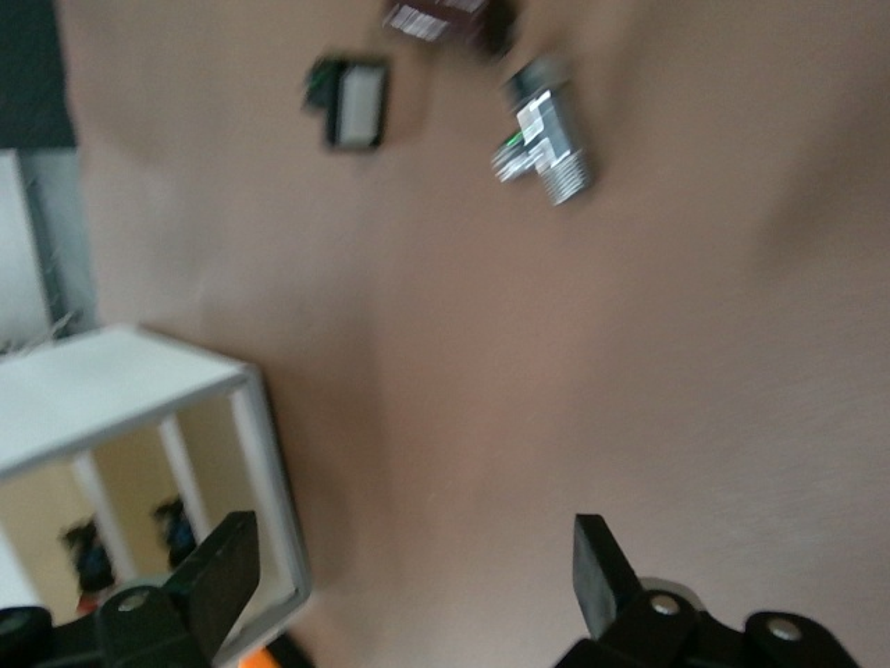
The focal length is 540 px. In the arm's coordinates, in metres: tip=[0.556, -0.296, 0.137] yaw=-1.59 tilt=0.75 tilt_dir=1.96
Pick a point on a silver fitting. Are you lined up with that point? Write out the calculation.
Silver fitting: pixel (547, 138)
Where the gripper would land if lowered vertically: (615, 384)
Error right in the picture ≈ -0.035 m
Error up in the picture ≈ 0.114 m
Picture right, in the arm's axes = (cos(yaw), sin(yaw)) = (cos(-1.59), sin(-1.59)) = (-0.019, -1.000)
Picture up, in the arm's axes = (-sin(yaw), cos(yaw)) = (1.000, -0.019)
Move = error right × picture right + error up × picture up = -0.035 × (-0.019, -1.000) + 0.114 × (1.000, -0.019) = (0.115, 0.033) m
Target = tip + move = (0.556, -0.296) + (0.115, 0.033) = (0.671, -0.263) m
Distance to move = √(0.115² + 0.033²) = 0.120 m
Lined up (within 0.02 m)? 0.120 ≥ 0.02, so no
